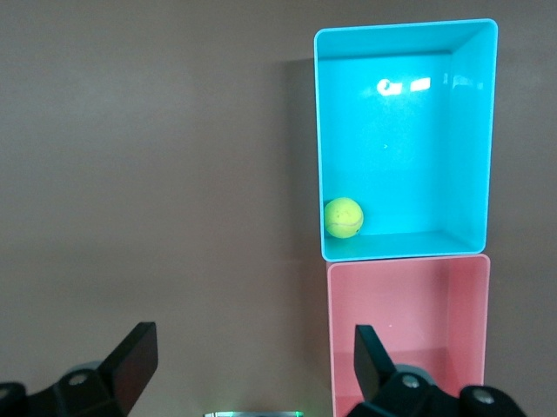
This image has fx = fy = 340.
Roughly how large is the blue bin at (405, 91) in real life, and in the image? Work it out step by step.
True size ≈ 32.1 cm
Opposite edges: (405, 24), (413, 255)
Size in the image = sqrt((413 - 405)^2 + (255 - 24)^2) = 231 px
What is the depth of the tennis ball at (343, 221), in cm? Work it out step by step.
True size ≈ 6.5 cm
Opposite edges: (343, 197), (343, 238)
Size in the image = 238 - 197 = 41 px
Distance from the camera = focal length * true size / size in the image = 340 * 6.5 / 41 = 53.9 cm
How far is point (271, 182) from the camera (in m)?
0.577
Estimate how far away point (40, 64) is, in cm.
54.5
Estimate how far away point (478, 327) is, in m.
0.532
